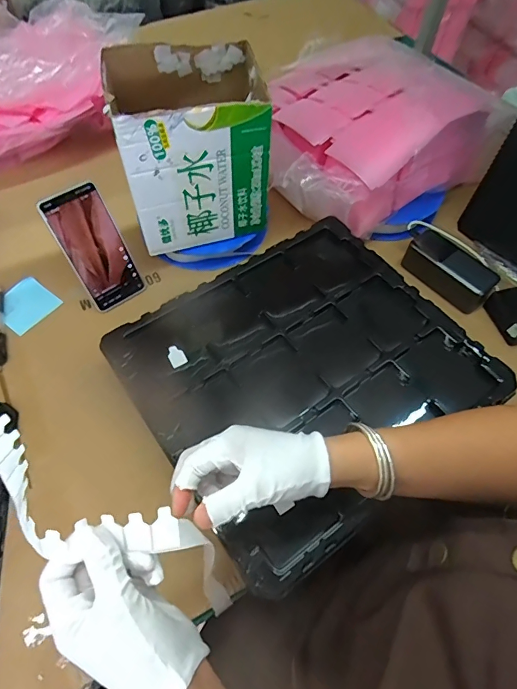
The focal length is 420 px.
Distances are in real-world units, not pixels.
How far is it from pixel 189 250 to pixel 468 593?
0.54m

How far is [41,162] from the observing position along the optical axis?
79.6 cm

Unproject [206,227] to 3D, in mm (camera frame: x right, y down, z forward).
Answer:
(-75, -169, 609)

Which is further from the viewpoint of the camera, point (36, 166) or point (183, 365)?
point (36, 166)

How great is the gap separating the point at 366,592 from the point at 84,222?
1.752 ft

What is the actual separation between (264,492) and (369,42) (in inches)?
30.34

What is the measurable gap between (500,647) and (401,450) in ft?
0.48

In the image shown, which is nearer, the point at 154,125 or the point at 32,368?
the point at 154,125

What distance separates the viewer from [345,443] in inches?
13.88

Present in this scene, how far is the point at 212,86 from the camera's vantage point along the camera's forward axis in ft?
1.92

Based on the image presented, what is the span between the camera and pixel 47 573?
0.972 ft

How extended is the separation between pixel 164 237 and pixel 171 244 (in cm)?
1.6

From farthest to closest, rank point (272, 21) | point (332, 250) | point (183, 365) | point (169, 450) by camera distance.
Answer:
point (272, 21), point (332, 250), point (183, 365), point (169, 450)

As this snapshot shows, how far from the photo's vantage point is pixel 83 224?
55.2 centimetres

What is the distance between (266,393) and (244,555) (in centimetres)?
16.8

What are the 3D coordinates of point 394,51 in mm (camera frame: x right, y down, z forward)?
(243, -523, 753)

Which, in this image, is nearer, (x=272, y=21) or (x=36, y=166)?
(x=36, y=166)

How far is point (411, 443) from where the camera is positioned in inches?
14.32

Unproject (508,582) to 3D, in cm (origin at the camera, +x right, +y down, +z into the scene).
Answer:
(15.3, 14.6, 25.9)

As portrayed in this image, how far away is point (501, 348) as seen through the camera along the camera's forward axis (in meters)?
0.61

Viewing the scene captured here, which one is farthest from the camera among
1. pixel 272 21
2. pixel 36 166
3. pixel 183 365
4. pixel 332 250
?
pixel 272 21

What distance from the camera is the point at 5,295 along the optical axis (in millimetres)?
621

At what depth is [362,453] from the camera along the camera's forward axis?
35.0cm
